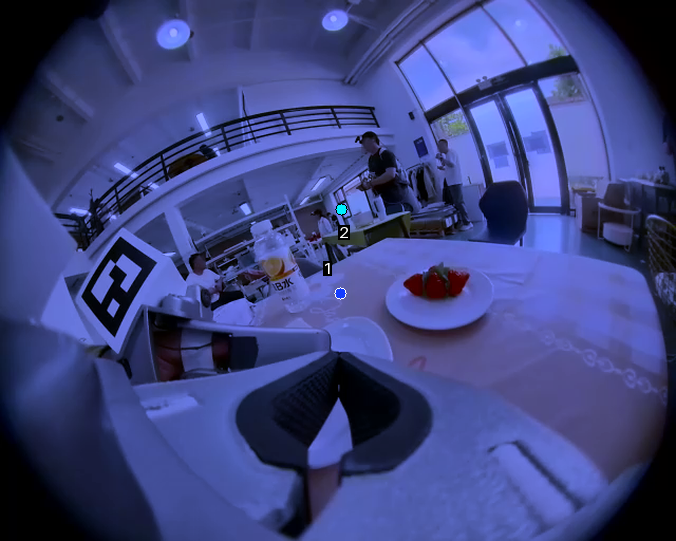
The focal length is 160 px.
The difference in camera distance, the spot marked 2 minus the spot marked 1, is 187.7 in.
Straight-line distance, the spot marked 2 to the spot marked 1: 204.3 in.
